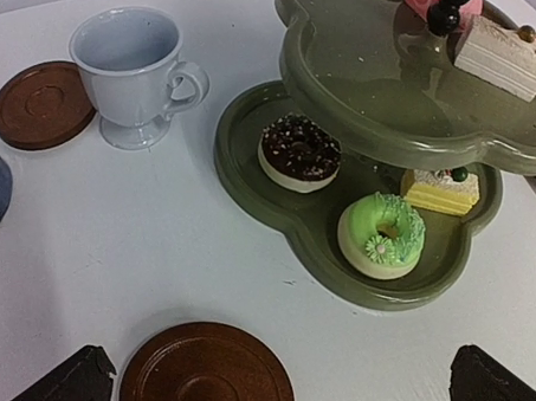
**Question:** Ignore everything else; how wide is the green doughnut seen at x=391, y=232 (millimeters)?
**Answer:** ~65 millimeters.

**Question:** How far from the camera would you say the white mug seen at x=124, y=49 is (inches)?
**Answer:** ~12.1 inches.

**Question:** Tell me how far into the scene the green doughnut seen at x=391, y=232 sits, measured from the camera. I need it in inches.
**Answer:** ~11.8 inches.

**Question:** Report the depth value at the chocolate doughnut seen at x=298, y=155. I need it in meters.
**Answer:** ~0.321 meters.

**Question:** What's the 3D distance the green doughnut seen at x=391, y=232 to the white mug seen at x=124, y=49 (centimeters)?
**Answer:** ~26.0 centimeters.

